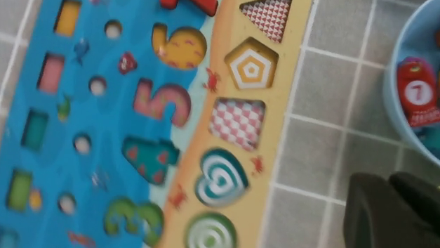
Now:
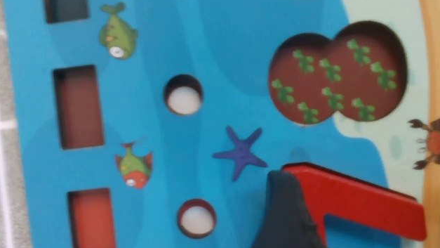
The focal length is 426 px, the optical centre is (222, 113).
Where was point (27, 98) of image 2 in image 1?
out of view
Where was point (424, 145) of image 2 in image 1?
out of view
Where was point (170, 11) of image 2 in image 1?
out of view
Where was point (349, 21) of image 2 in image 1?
out of view
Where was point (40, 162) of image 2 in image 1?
out of view
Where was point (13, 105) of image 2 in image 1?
out of view
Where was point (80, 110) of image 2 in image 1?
out of view
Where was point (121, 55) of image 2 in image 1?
out of view
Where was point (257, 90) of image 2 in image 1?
out of view
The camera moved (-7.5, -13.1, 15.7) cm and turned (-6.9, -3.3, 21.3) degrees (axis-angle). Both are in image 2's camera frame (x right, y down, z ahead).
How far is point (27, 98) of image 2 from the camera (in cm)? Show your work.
In image 1: out of view, so can't triangulate
Depth ~ 12.9 cm
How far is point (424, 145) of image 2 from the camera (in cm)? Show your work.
In image 1: out of view, so can't triangulate
Depth ~ 12.1 cm
